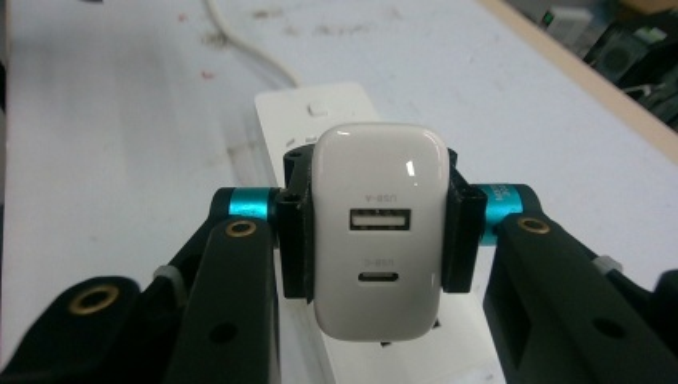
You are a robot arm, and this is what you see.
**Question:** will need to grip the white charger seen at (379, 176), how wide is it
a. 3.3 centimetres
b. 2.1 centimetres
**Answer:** a

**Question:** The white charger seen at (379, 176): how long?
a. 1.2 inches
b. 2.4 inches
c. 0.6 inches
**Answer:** b

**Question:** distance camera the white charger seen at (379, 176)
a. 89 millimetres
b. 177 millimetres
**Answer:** a

